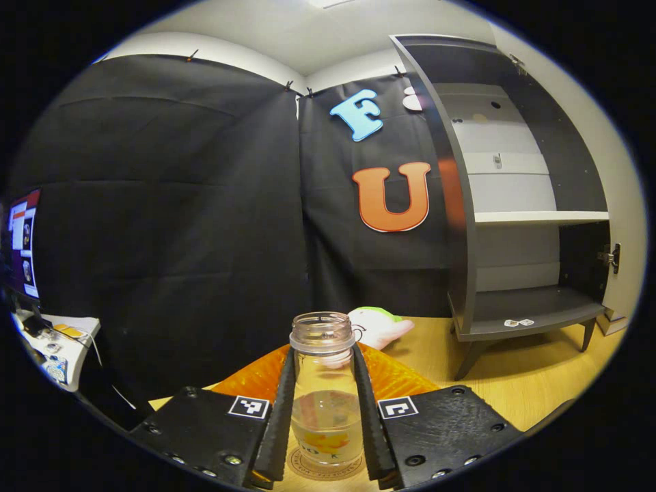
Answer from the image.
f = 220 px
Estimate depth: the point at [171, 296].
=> approximately 22.5 inches
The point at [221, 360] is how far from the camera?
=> approximately 25.4 inches
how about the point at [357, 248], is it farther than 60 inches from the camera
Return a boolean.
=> false
